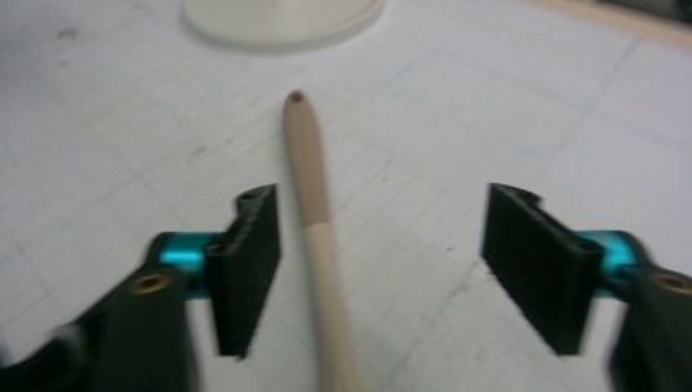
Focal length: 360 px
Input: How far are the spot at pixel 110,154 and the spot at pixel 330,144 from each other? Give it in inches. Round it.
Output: The distance separating the spot at pixel 110,154 and the spot at pixel 330,144 is roughly 6 inches.
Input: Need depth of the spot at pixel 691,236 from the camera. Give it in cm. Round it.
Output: Relative to the camera, the spot at pixel 691,236 sits at a depth of 19 centimetres.
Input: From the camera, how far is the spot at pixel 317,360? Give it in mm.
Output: Looking through the camera, the spot at pixel 317,360 is about 159 millimetres away.
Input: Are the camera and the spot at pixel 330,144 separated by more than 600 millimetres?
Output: no
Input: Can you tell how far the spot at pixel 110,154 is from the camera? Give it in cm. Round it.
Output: From the lens, the spot at pixel 110,154 is about 24 centimetres away.
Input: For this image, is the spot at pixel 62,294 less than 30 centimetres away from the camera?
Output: yes
